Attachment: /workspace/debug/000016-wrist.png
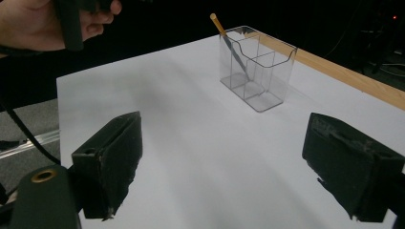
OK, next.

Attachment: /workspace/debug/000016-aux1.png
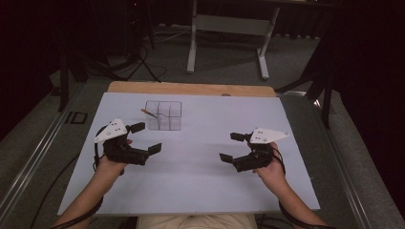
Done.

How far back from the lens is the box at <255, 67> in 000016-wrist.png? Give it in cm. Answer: 31cm
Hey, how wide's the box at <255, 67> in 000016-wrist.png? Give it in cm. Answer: 13cm
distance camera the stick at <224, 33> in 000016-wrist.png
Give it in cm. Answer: 37cm
